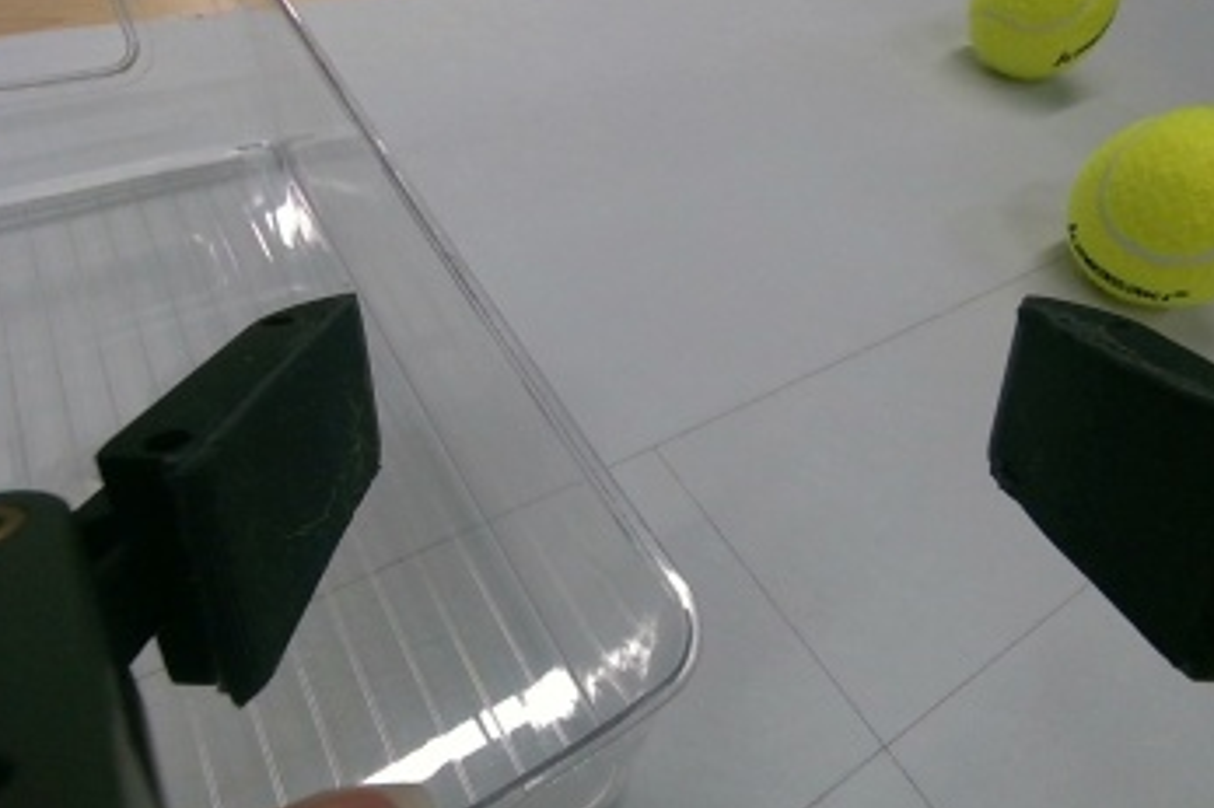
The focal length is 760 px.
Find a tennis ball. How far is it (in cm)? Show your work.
Pixel: (1191, 197)
Opposite edges: (1161, 118), (1213, 300)
Span in pixels = √((1213 − 1161)² + (300 − 118)²) = 189 px
Physical span ≈ 6.2 cm
Depth = focal length × physical span / span in pixels = 760 × 6.2 / 189 = 24.9 cm
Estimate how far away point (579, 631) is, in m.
0.167
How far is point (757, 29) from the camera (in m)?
0.390
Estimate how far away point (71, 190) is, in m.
0.251
